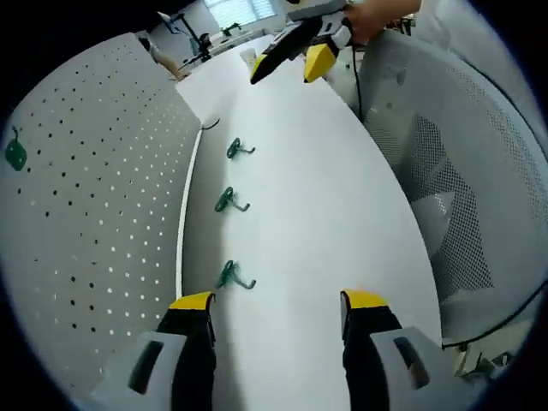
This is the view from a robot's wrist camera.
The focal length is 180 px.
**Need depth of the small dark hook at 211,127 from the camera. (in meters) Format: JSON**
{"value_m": 0.423}

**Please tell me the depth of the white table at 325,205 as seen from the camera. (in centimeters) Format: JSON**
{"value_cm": 22.9}

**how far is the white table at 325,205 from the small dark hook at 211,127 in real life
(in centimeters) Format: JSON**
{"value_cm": 37.1}

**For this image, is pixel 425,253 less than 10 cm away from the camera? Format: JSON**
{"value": false}

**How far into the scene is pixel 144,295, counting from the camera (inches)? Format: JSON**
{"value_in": 6.8}

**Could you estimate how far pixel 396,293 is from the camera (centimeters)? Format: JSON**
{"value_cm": 15.4}

